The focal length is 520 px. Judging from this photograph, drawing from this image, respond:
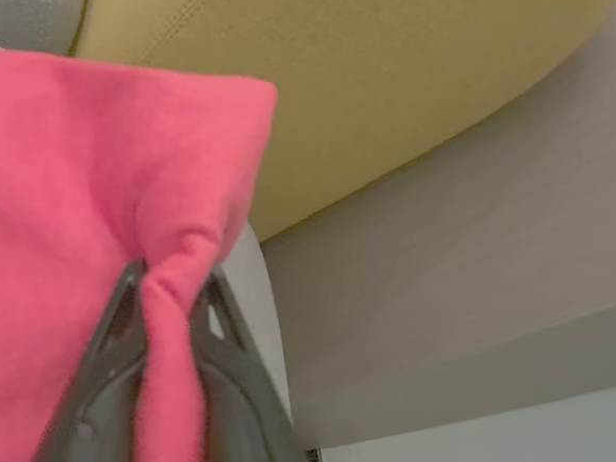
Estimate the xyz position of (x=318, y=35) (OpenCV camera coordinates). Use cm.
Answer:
(0.7, -14.2, 39.3)

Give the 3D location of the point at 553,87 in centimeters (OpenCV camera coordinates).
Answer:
(19.9, -12.0, 50.1)

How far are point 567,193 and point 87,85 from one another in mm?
428

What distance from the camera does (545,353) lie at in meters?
0.462

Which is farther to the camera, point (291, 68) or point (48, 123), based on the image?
point (291, 68)

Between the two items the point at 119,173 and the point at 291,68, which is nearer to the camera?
the point at 119,173

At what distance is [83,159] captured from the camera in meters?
0.112

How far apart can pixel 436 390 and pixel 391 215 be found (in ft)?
0.553

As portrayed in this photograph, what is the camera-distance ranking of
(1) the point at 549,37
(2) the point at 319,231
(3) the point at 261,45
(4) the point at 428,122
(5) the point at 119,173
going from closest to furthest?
(5) the point at 119,173 → (3) the point at 261,45 → (1) the point at 549,37 → (4) the point at 428,122 → (2) the point at 319,231

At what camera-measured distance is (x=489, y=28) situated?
42.5 centimetres

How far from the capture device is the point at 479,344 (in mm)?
461

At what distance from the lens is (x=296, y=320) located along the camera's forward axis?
22.51 inches

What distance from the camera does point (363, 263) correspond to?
55.3 centimetres

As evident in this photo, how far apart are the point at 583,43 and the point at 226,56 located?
0.298 m

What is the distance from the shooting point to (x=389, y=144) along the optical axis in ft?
1.676

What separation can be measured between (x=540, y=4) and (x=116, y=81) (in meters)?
0.388

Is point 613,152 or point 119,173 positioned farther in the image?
point 613,152

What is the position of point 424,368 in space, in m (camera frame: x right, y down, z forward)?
(0.095, 0.118, 0.482)

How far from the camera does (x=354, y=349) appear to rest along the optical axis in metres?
0.523

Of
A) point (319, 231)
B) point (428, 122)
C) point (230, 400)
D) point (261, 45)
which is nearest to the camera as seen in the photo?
point (230, 400)

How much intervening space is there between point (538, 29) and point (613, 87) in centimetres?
8.1

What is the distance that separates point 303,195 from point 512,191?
179 mm

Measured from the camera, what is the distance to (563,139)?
481 millimetres
